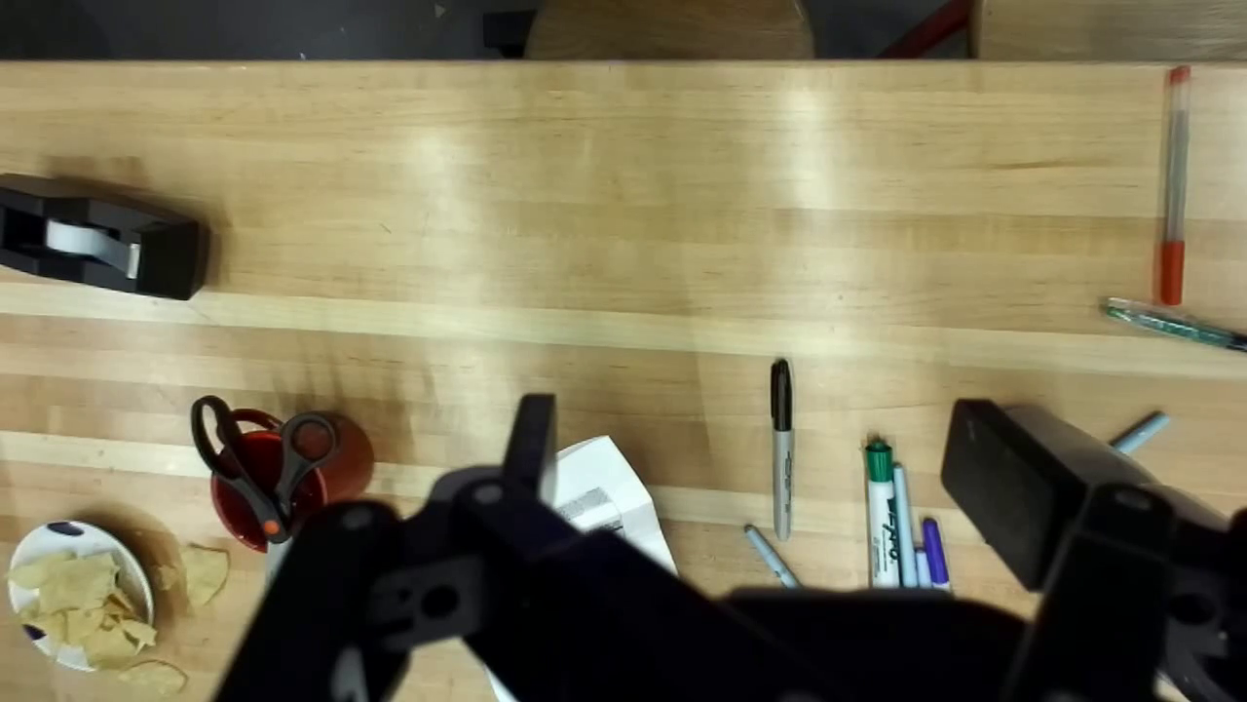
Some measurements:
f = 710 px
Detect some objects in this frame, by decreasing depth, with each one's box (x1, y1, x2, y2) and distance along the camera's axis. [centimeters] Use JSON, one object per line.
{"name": "yellow chip", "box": [156, 565, 181, 591], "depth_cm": 61.8}
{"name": "yellow chip", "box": [180, 545, 229, 607], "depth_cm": 61.1}
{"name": "yellow chip", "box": [9, 551, 75, 590], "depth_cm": 60.8}
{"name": "white plate", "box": [9, 521, 154, 672], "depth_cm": 60.4}
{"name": "yellow chip", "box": [39, 553, 119, 612], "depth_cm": 60.2}
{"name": "yellow chip", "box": [120, 620, 157, 646], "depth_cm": 60.1}
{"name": "yellow chip", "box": [28, 612, 66, 645], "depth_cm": 59.9}
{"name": "yellow chip", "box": [64, 608, 104, 645], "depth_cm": 59.3}
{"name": "yellow chip", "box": [81, 627, 137, 669], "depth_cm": 59.0}
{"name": "red mug", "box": [210, 409, 374, 553], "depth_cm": 53.9}
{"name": "black tape dispenser", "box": [0, 175, 209, 300], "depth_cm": 51.9}
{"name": "purple marker", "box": [922, 518, 951, 591], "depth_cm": 51.5}
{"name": "black scissors", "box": [191, 396, 340, 543], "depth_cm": 49.0}
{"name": "green pen", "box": [1102, 297, 1247, 352], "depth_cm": 48.3}
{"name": "red pen", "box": [1158, 65, 1190, 306], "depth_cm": 47.6}
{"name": "white paper", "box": [486, 436, 676, 702], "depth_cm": 43.8}

